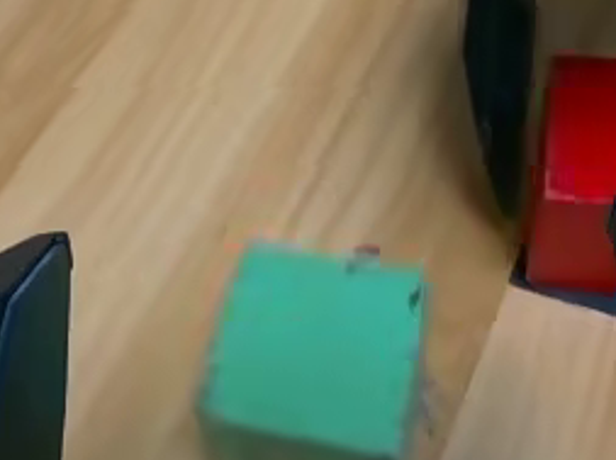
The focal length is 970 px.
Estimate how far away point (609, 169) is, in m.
0.208
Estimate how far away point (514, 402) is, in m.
0.220
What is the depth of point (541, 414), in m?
0.218
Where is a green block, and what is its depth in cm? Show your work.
Location: (315, 373)
Edges: (210, 345), (421, 392)
Apparent span = √((421 − 210)² + (392 − 345)²) = 216 px
Real span ≈ 4.3 cm
Depth = focal length × real span ÷ apparent span = 970 × 4.3 ÷ 216 = 19.3 cm
